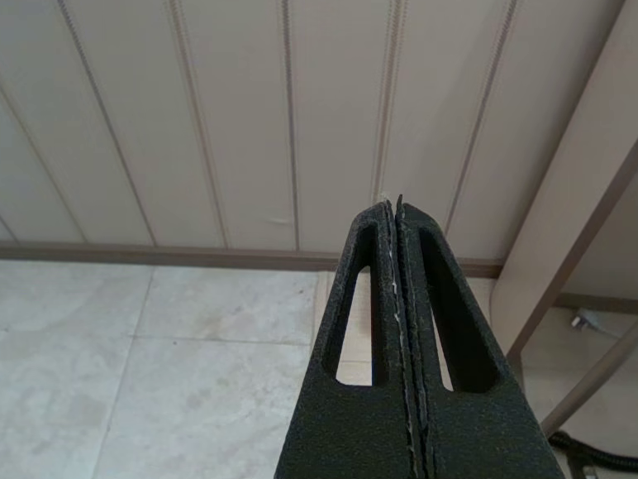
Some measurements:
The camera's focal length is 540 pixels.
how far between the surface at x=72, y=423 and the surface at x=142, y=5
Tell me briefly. 22.4 inches
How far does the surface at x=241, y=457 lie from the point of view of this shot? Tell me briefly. Looks like 29.8 inches.
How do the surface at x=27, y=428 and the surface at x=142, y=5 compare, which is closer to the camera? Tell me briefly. The surface at x=142, y=5 is nearer.
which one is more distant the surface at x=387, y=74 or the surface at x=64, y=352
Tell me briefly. I'd go with the surface at x=64, y=352.
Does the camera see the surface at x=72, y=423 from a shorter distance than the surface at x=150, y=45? no
